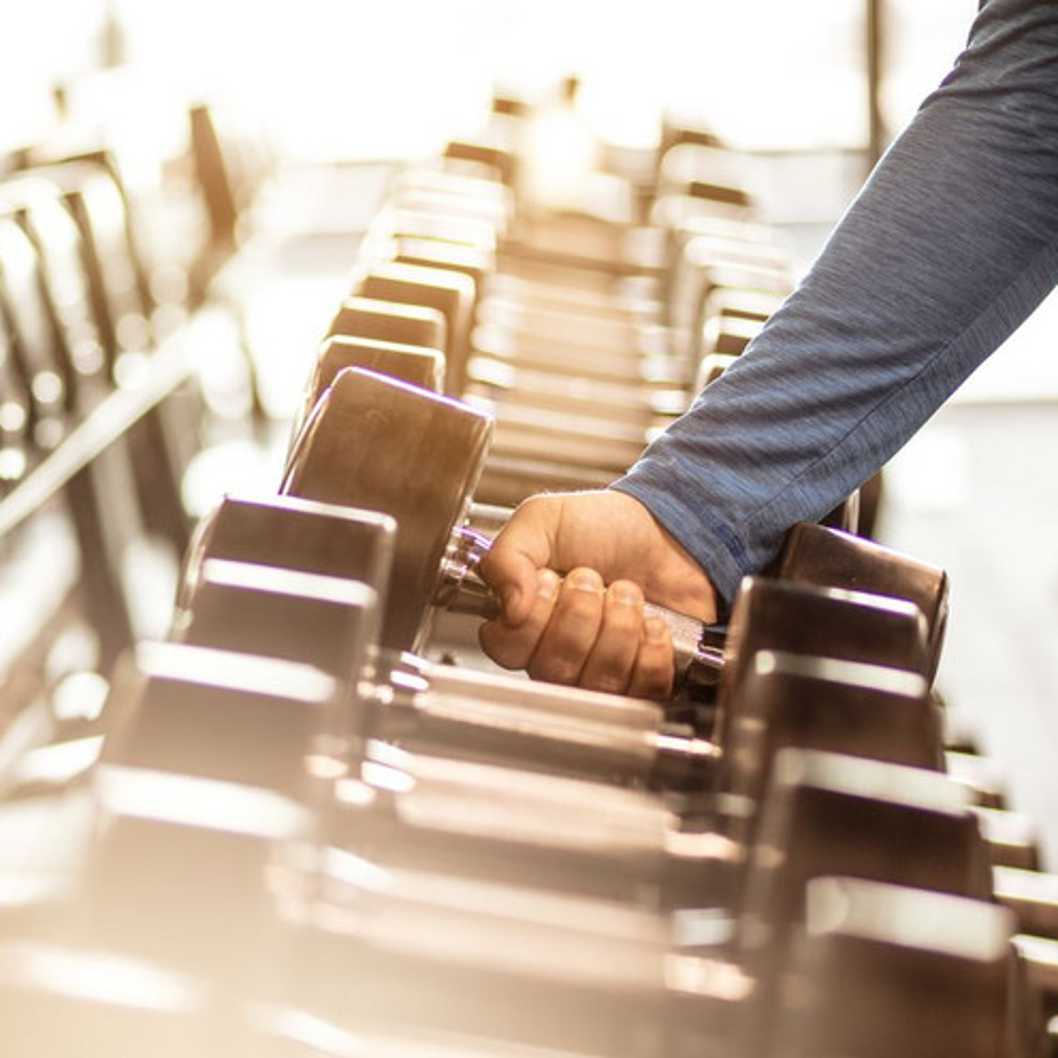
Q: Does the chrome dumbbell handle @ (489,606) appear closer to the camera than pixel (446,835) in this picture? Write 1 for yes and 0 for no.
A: 0
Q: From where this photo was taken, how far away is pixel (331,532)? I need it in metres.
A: 1.051
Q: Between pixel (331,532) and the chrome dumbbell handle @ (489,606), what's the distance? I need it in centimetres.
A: 19.6
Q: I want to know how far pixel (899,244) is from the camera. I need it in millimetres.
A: 1222
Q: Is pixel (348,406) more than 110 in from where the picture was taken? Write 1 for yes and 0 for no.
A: 0
